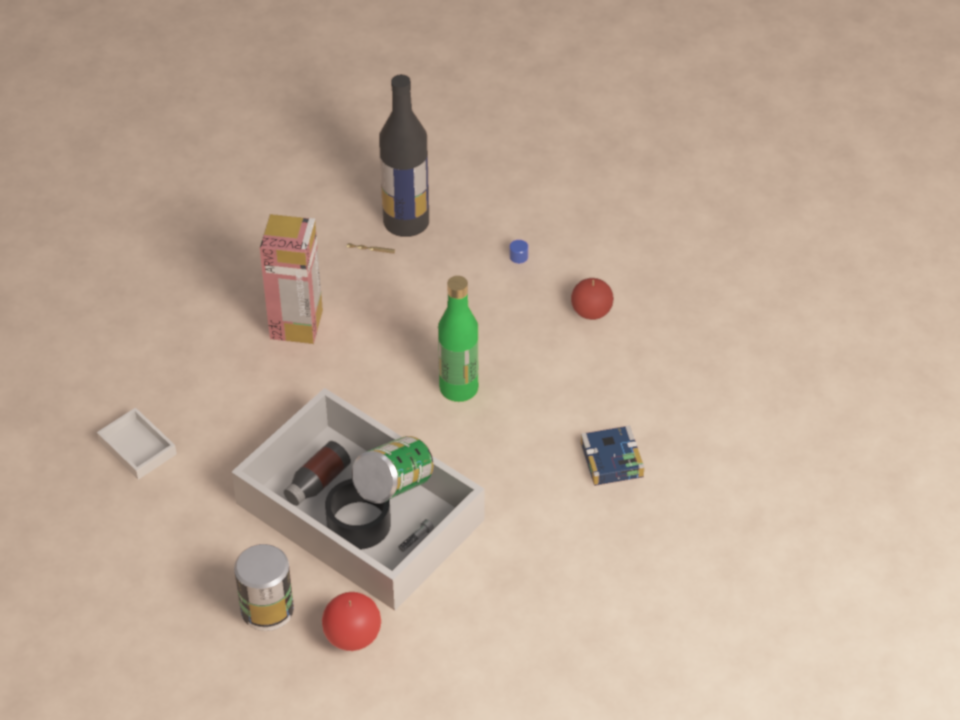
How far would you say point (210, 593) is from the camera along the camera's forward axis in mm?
2971

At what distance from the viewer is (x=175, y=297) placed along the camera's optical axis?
334.1 centimetres

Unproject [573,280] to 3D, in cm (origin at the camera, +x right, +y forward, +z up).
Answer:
(14.8, 336.3, 12.6)

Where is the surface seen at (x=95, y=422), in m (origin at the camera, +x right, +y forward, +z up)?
(-0.575, 3.174, -0.093)

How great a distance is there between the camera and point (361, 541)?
118.17 inches

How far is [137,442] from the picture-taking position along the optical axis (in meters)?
3.145

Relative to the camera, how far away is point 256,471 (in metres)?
3.055

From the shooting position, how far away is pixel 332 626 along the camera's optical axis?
2.863 m

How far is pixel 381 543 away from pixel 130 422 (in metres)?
0.442

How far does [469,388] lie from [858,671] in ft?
2.352

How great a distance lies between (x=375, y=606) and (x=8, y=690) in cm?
50.8

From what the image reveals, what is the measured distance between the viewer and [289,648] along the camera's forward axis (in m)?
2.911

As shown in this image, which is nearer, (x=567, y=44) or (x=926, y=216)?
(x=926, y=216)

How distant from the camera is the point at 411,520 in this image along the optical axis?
305.0 centimetres

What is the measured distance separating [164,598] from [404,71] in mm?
1148

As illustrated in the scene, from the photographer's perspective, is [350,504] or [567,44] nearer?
[350,504]

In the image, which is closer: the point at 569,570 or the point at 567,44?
the point at 569,570
